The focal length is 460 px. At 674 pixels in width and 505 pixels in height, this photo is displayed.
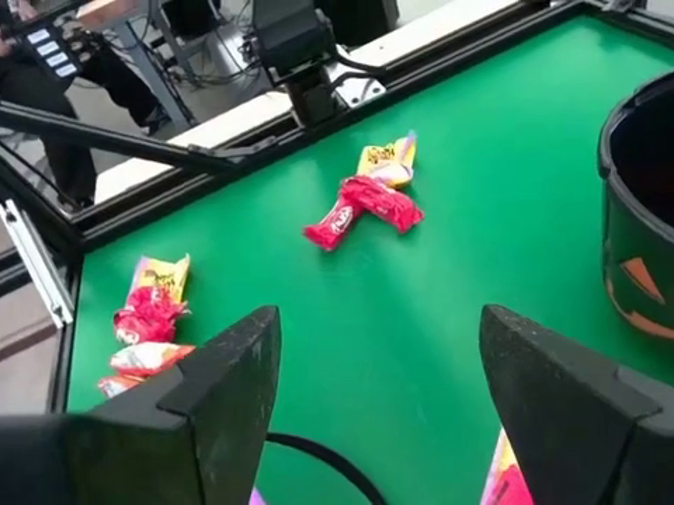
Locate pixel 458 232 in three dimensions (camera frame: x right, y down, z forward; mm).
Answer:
(111, -19, 415)

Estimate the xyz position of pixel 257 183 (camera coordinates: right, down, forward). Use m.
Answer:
(-0.098, -0.086, 0.562)

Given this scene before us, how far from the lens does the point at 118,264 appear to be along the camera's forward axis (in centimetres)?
54.3

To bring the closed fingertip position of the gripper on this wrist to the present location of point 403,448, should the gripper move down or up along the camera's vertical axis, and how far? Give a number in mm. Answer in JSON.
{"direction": "down", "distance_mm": 115}

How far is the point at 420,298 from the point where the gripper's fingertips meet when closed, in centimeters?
28.0

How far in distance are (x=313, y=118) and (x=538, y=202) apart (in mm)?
294

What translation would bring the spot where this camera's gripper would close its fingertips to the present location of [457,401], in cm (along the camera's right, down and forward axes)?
(7.3, 8.7, 20.9)

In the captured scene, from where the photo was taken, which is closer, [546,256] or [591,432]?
[591,432]

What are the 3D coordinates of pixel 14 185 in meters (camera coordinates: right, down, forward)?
(-0.356, -0.074, 0.501)

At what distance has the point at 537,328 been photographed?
0.291 ft

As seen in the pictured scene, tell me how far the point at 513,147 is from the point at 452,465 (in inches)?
12.42

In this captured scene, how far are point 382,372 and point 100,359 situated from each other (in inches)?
11.36

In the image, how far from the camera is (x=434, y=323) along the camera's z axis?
1.191 feet

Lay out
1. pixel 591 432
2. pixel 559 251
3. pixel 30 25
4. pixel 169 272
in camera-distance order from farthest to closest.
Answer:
1. pixel 30 25
2. pixel 169 272
3. pixel 559 251
4. pixel 591 432

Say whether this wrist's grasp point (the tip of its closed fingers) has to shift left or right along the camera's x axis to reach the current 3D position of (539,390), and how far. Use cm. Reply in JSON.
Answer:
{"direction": "right", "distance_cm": 2.4}

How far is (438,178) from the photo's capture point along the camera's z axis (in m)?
0.468

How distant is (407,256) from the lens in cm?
41.5

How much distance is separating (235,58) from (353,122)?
2401 mm

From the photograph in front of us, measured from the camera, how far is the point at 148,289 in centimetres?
45.5

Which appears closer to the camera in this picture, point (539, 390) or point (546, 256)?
point (539, 390)

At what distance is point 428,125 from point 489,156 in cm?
9.5

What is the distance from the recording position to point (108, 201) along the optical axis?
621mm

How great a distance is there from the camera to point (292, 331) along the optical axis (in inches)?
15.79

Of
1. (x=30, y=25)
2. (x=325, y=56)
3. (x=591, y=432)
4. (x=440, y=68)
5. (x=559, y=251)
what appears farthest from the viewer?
(x=30, y=25)

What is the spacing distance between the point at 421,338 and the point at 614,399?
300mm

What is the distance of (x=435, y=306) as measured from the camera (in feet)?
1.220

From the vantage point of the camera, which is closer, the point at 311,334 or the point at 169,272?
the point at 311,334
